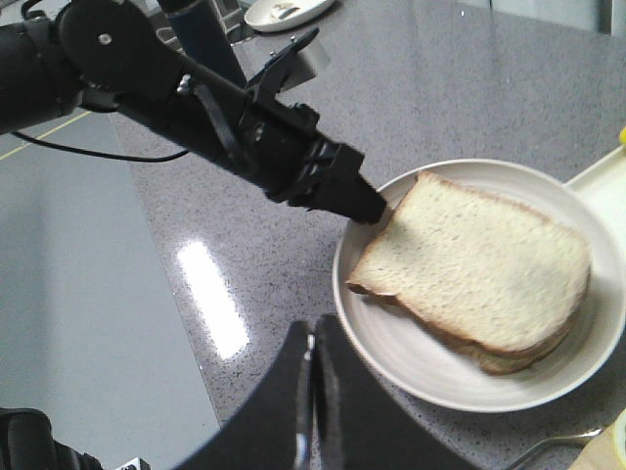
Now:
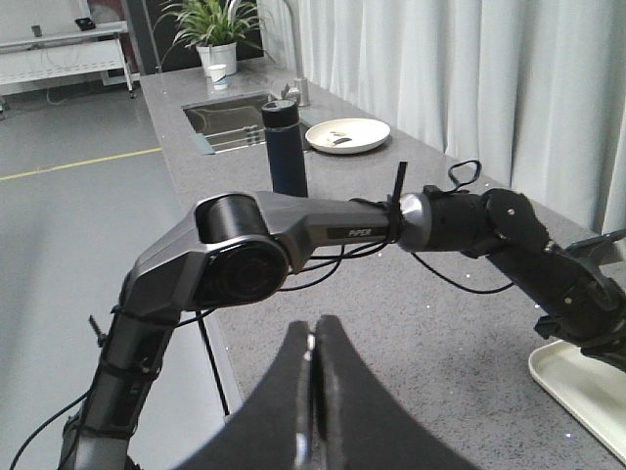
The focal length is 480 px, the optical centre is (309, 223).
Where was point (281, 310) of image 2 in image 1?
[232, 231]
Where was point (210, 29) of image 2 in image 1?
out of view
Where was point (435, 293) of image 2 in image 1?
[410, 162]
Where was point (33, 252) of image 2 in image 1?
[38, 226]
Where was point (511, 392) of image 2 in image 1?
hidden
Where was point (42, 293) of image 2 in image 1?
[56, 264]
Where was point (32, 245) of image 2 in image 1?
[35, 219]
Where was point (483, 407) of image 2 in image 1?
hidden
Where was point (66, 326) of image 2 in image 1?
[86, 290]
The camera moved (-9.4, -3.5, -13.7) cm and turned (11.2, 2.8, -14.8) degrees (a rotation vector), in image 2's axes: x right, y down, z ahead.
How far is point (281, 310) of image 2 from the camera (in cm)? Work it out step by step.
Match in image 1: (232, 231)
Lens distortion: small
Corrected for the turn = (232, 231) rotated by (-11.2, -2.8, 14.8) degrees = (194, 302)
Parallax in x = 194 - 281 = -87 px
Pixels from centre = 194 - 309 = -115 px
Depth = (focal length × move right - pixels from centre × move ahead) / parallax = (480 × (-9.4) - (-115) × (-13.7)) / (-87) = (-4512 - 1575.5) / (-87) = -6087.5 / (-87) = 70.0 cm
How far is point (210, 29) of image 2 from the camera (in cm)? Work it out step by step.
Match in image 1: out of view, so can't triangulate
Depth by eye ≈ 205.6 cm
